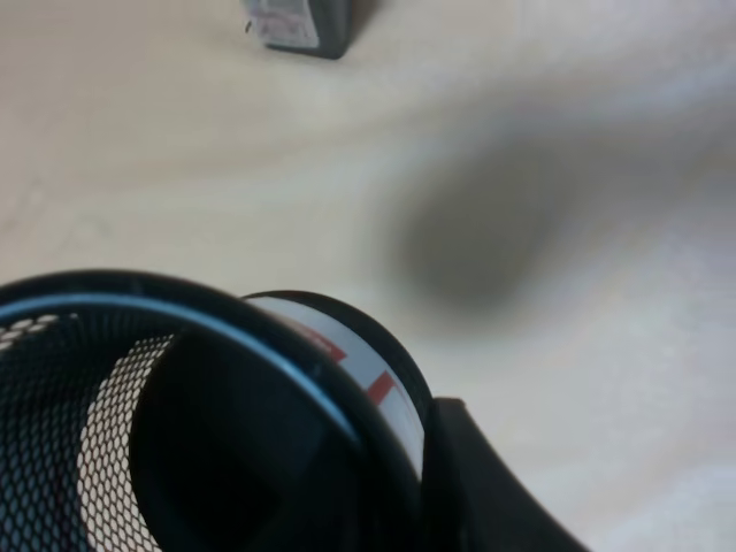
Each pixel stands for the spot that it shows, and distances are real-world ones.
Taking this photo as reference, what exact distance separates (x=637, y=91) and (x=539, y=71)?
47 millimetres

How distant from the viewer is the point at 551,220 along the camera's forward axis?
335 mm

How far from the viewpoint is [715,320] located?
33.2 cm

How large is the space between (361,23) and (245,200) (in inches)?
4.03

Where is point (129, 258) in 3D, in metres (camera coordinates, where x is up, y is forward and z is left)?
(0.007, 0.344, 0.116)

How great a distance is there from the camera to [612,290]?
334mm

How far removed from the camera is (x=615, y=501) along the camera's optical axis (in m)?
0.335

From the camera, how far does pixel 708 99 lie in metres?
0.332

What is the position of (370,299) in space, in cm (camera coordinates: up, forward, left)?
(-1.3, 33.9, -0.2)

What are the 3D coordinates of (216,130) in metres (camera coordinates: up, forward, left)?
(0.069, 0.342, 0.073)

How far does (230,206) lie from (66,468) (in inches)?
8.22

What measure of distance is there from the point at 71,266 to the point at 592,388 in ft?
0.848

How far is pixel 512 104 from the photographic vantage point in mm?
337

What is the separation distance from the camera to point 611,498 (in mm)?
335

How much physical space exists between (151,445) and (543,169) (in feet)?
0.786

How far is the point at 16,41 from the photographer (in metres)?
0.347

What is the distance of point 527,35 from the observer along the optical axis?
1.103ft

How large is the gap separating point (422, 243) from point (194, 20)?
0.509 feet
